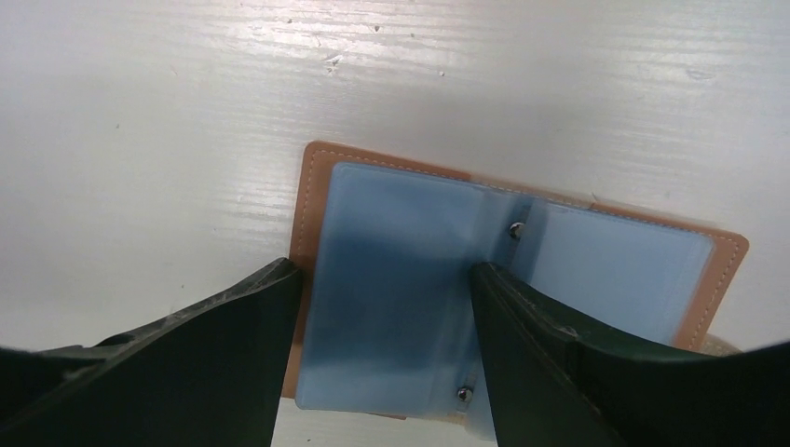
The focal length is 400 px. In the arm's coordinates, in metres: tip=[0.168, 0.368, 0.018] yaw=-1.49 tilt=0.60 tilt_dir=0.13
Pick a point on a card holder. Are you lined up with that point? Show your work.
Card holder: pixel (415, 223)
Spot straight below the gripper: (385, 271)
Error right in the picture ≈ 0.011 m
Error up in the picture ≈ 0.019 m
Picture right, in the arm's axes = (cos(yaw), sin(yaw)) = (cos(-1.49), sin(-1.49)) = (0.081, -0.997)
Picture up, in the arm's axes = (-sin(yaw), cos(yaw)) = (0.997, 0.081)
Move = error right × picture right + error up × picture up = 0.011 × (0.081, -0.997) + 0.019 × (0.997, 0.081) = (0.020, -0.009) m
New position = tip + move = (0.168, 0.368) + (0.020, -0.009) = (0.188, 0.359) m
Length of the move = √(0.020² + (-0.009)²) = 0.022 m
Lined up (within 0.02 m)? 0.022 ≥ 0.02, so no
